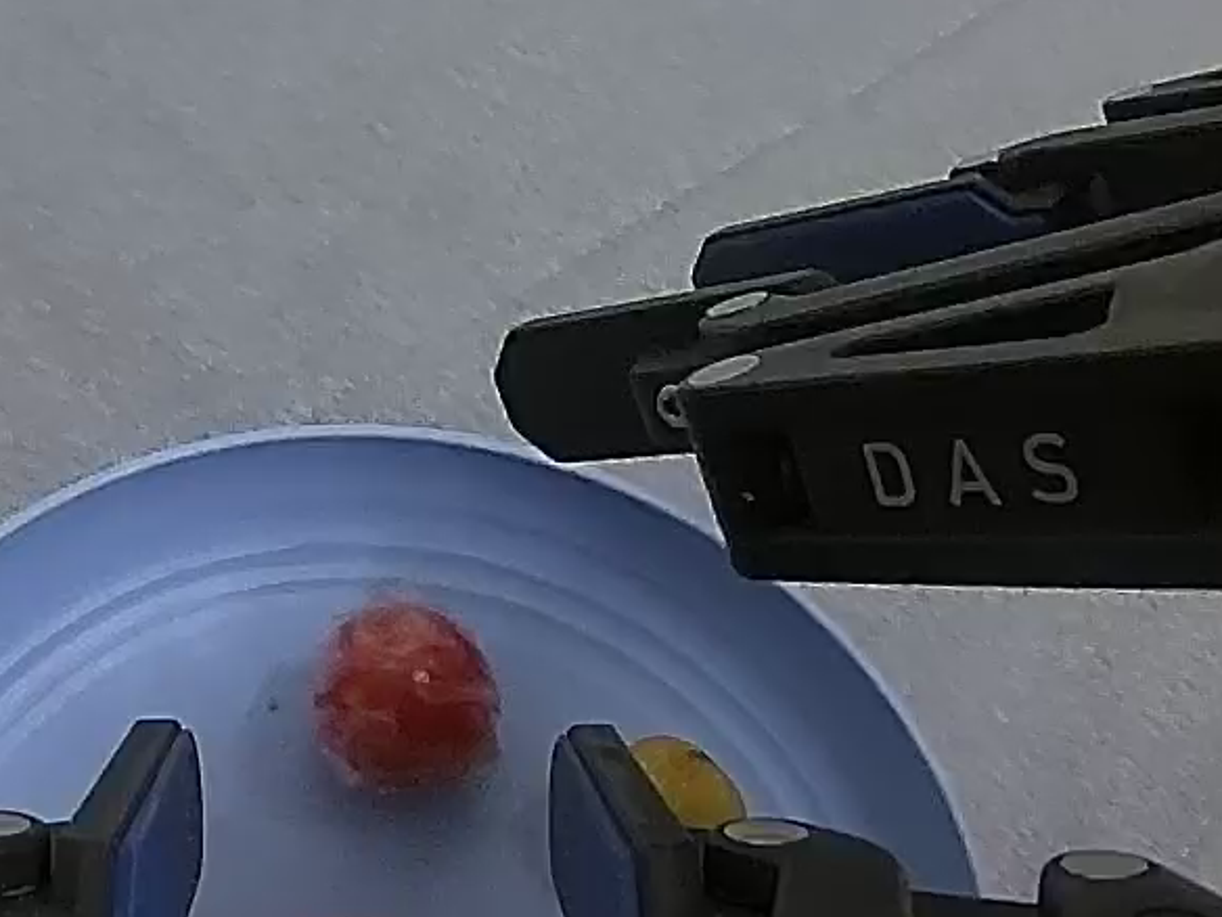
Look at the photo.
### Could the gripper sweep through the whole right half of the photo and hit the part of the round pale-blue plate at (178, 585)?
1: yes
2: no
2

### In a per-half count of items, which half's total, left or right, does the round pale-blue plate at (178, 585) not add to?
1: left
2: right
2

